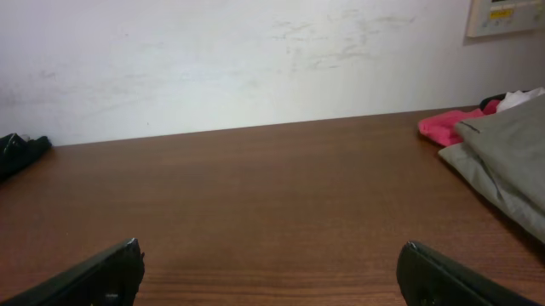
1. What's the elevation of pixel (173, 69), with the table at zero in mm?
150
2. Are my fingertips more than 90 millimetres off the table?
yes
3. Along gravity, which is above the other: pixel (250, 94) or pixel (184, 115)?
pixel (250, 94)
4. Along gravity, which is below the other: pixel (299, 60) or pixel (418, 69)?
pixel (418, 69)
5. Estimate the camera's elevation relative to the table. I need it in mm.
249
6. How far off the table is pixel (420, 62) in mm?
104
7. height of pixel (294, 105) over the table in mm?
41
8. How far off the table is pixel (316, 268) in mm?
0
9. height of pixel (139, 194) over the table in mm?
0
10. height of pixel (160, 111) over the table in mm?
60
